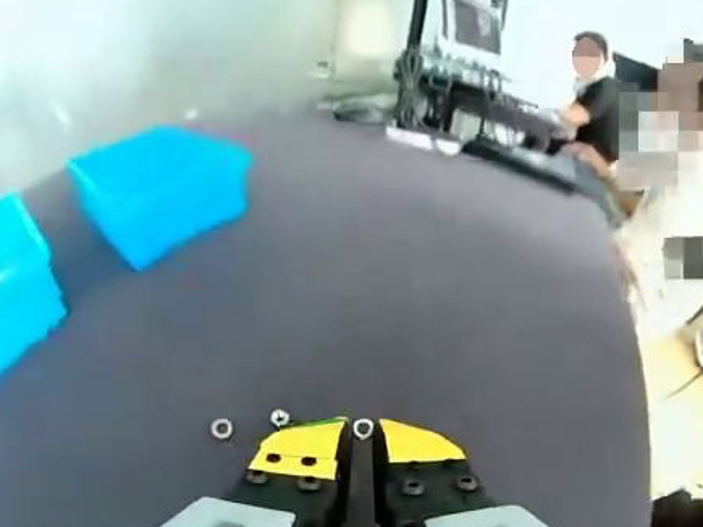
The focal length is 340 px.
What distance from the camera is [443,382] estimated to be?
0.550 feet

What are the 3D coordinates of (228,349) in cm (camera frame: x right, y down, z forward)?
(-6.5, 4.5, 17.0)

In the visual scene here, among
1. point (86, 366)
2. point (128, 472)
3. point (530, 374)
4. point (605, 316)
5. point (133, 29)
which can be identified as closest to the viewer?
point (128, 472)

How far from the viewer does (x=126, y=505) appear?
0.301 feet

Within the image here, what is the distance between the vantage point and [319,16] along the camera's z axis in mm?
698

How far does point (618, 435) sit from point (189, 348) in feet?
0.821

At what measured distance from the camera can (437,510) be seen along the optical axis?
5.9 cm

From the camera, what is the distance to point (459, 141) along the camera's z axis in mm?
525

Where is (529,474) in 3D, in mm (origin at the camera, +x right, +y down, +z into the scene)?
(83, 99, 123)

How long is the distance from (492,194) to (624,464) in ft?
1.082

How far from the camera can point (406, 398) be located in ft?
0.517

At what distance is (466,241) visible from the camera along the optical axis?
28.5 cm

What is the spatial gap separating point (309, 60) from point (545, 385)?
33.64 inches

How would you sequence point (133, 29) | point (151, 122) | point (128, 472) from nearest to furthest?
point (128, 472)
point (133, 29)
point (151, 122)

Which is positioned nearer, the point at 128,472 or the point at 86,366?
the point at 128,472

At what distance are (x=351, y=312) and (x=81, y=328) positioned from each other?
0.173 m

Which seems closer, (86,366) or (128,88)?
(86,366)

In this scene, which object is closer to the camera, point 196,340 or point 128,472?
point 128,472

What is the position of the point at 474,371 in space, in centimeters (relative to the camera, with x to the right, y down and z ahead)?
(6.8, 5.9, 17.5)

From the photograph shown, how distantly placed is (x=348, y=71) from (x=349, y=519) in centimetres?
104.1

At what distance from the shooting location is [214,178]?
0.238m

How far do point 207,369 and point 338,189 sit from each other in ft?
0.750

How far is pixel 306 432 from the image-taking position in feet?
0.304
